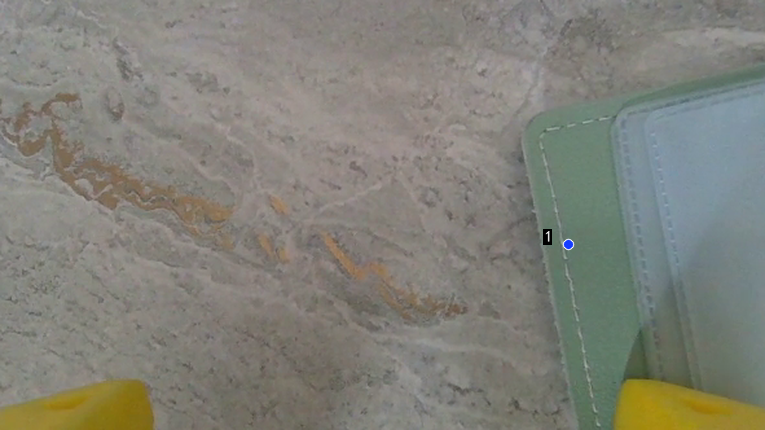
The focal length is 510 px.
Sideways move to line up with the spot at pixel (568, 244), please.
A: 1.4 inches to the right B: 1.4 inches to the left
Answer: A
